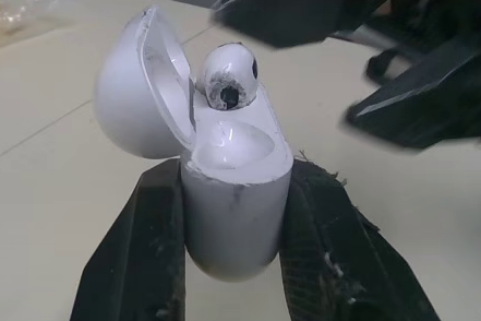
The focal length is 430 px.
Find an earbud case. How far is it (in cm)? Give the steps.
Pixel: (152, 111)
Edges: (126, 27), (277, 243)
Span in the image = sqrt((277 - 126)^2 + (243 - 27)^2) = 264 px
Physical span ≈ 5.0 cm
Distance = focal length * physical span / span in the image = 430 * 5.0 / 264 = 8.1 cm
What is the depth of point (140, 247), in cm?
6.5
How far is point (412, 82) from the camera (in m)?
0.095
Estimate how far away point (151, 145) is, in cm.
8.1
